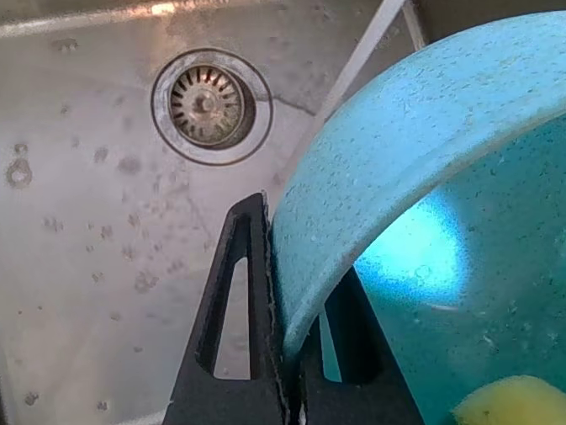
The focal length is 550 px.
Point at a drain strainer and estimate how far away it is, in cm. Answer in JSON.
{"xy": [210, 90], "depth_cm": 53.4}
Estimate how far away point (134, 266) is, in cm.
49.0
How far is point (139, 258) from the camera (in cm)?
49.2
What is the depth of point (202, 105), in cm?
53.0
